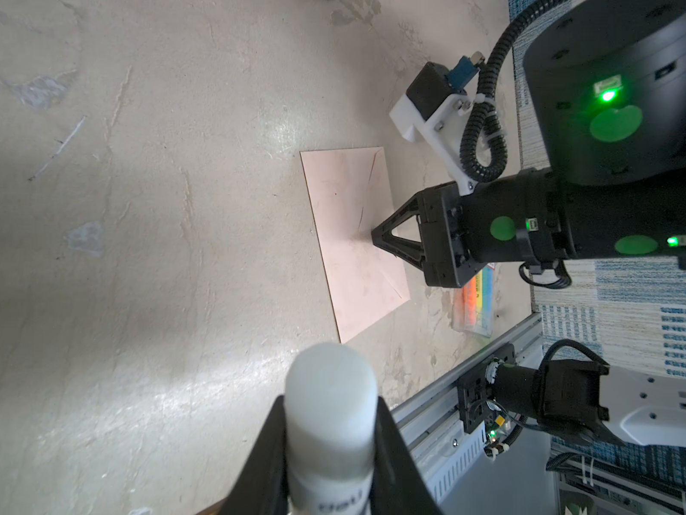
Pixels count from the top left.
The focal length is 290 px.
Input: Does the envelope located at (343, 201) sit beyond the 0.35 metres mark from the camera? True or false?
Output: False
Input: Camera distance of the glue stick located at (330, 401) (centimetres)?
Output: Looks like 6.8 centimetres.
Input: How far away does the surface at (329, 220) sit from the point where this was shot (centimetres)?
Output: 25.7 centimetres, roughly.
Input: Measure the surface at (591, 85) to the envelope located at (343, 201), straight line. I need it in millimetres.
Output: Straight line: 182 millimetres.
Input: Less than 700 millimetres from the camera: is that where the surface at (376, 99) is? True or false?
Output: True
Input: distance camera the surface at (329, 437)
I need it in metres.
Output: Estimated at 0.065 metres.
